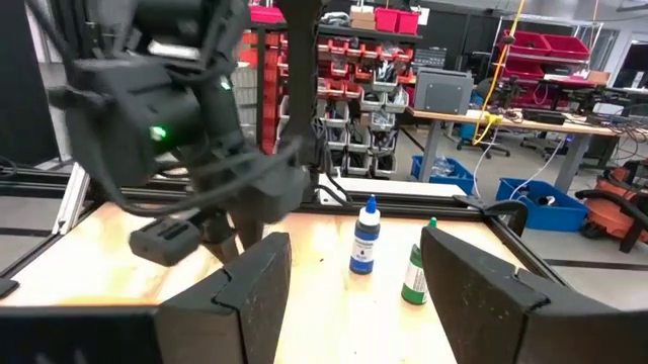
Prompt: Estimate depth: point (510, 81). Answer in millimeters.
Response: 2537

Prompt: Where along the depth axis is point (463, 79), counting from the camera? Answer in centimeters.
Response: 200.3

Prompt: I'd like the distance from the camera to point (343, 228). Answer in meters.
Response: 0.575

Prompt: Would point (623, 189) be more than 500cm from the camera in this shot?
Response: No.

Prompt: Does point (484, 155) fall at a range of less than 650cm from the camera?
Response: Yes.

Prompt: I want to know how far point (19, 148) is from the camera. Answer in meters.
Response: 2.262

